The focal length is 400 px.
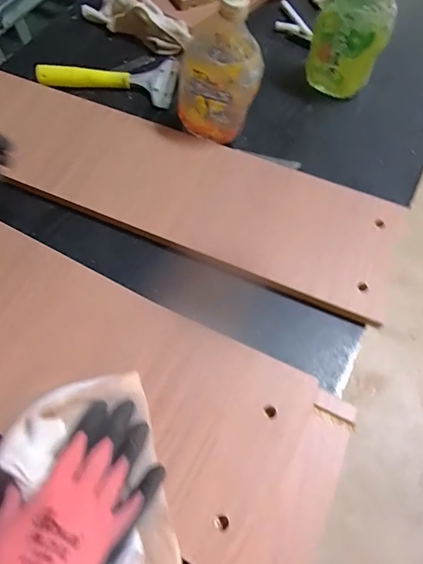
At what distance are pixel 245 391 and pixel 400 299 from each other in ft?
3.595

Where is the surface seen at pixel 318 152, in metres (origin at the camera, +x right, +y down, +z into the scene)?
(0.159, -0.195, 0.593)

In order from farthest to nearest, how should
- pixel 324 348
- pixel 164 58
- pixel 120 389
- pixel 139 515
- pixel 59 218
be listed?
pixel 164 58 > pixel 59 218 > pixel 324 348 > pixel 120 389 > pixel 139 515

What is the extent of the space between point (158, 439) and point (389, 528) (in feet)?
3.212

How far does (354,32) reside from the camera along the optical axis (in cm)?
54.7

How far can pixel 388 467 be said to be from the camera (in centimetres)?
108.6

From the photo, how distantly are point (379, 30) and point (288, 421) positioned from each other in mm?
520

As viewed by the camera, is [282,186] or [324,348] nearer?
[324,348]

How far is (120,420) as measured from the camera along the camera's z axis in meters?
0.351

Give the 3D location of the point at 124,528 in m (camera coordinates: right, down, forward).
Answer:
(-0.066, 0.186, 0.316)

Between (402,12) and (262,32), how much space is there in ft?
0.881

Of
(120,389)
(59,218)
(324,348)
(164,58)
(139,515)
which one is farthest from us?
(164,58)

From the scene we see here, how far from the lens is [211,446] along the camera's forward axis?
1.185 feet

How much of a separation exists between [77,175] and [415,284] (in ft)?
3.887

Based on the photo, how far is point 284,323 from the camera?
1.566 feet

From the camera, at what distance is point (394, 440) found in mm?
1118

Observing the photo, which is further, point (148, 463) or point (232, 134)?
point (232, 134)

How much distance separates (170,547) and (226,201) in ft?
1.253

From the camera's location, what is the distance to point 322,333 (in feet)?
1.542

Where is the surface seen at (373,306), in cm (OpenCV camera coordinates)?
(51.5, 7.2, 130.4)

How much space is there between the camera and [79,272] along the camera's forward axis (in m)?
0.421

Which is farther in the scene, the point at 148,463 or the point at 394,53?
the point at 394,53

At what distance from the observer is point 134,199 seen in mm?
514
